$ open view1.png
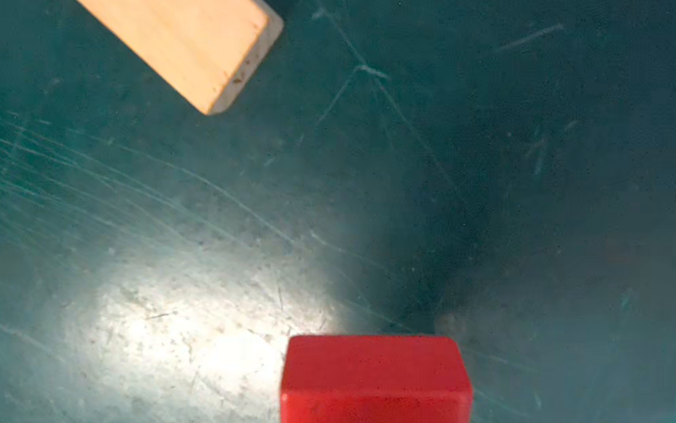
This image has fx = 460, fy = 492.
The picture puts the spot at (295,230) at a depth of 12.1 centimeters.
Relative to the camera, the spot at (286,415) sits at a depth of 6.4 centimeters.
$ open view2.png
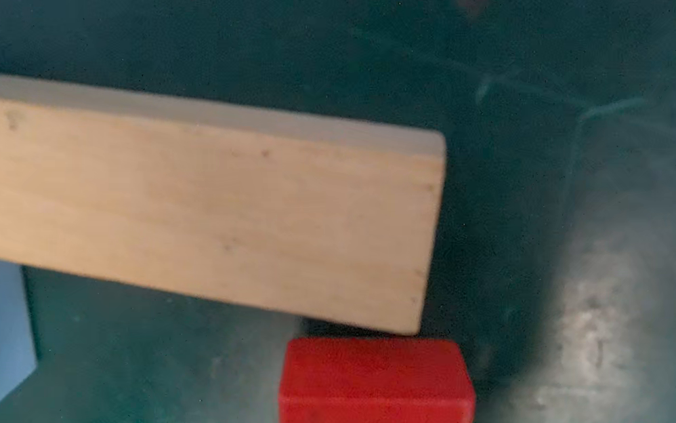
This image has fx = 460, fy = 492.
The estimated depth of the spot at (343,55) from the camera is 6.9 centimeters.
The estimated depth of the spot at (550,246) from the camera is 7.2 centimeters.
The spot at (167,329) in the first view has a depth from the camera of 13.1 centimeters.
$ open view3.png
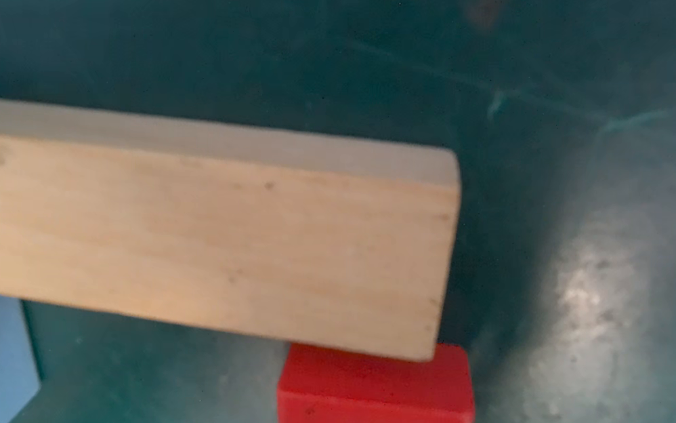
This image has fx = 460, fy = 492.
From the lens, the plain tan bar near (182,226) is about 5.8 centimeters away.
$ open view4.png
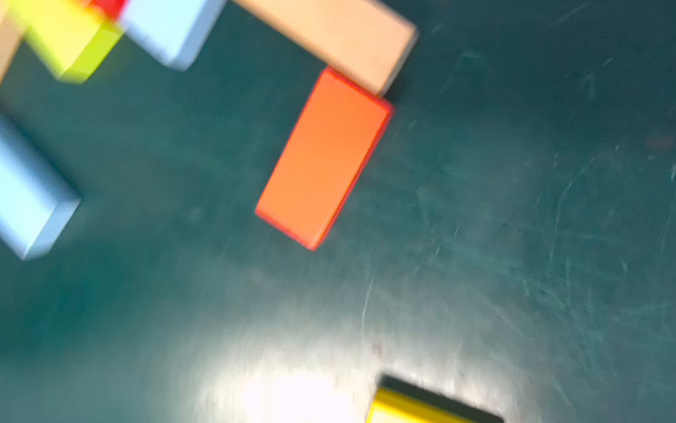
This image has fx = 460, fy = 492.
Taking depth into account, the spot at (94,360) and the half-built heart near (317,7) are 19.0 centimeters apart.
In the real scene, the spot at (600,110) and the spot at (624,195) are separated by 3.1 centimeters, point to point.
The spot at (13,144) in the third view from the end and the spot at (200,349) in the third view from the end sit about 4.6 centimeters from each other.
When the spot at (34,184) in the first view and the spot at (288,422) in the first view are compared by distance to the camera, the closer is the spot at (288,422) in the first view.
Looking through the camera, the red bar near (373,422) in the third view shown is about 6.3 centimeters away.
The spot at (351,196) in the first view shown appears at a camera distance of 11.8 centimeters.
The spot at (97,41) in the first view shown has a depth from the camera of 11.6 centimeters.
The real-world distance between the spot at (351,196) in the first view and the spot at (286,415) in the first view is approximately 6.4 centimeters.
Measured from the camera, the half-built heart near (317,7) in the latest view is 17.6 centimeters away.
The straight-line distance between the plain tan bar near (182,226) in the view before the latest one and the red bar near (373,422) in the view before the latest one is 3.7 centimeters.
